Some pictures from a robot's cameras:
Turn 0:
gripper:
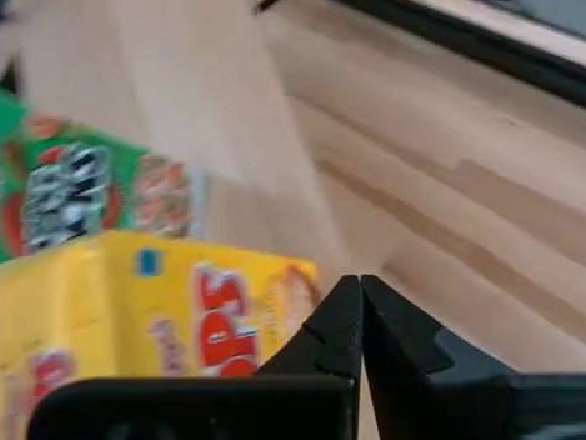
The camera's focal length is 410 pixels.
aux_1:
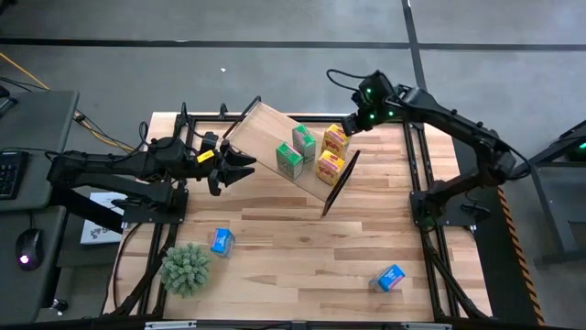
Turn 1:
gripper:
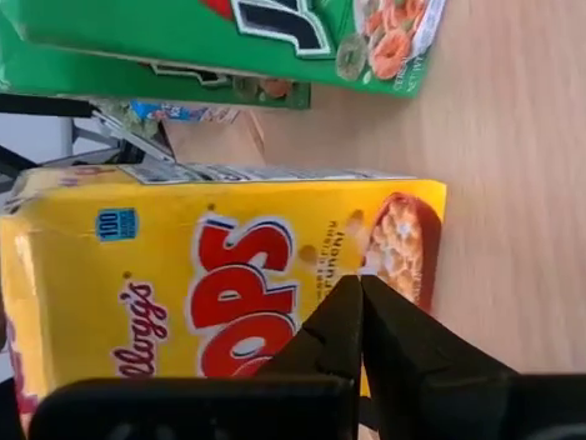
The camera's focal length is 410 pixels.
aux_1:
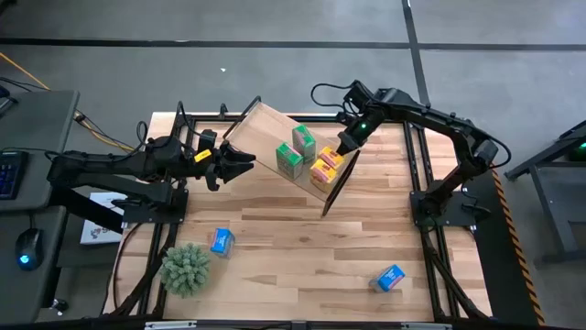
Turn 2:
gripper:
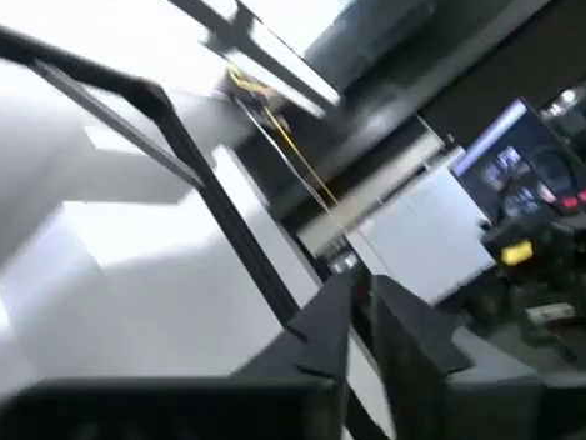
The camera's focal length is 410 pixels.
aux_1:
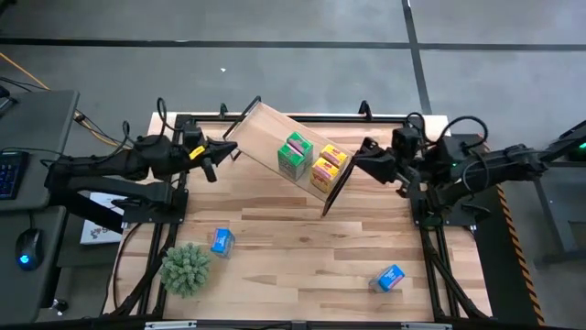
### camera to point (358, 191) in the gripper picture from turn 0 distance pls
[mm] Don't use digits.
Three hundred fifty millimetres.

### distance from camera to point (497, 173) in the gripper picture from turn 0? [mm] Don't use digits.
Two hundred ninety-seven millimetres.

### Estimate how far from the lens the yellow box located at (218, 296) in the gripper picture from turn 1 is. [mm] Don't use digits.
One hundred eleven millimetres.

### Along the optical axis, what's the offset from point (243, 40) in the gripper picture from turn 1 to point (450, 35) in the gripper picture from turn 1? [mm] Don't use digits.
Thirty-one millimetres.

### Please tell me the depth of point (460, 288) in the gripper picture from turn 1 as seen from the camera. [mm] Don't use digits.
One hundred forty-two millimetres.

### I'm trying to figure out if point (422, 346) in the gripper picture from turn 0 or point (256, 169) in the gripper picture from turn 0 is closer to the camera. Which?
Point (422, 346) in the gripper picture from turn 0.

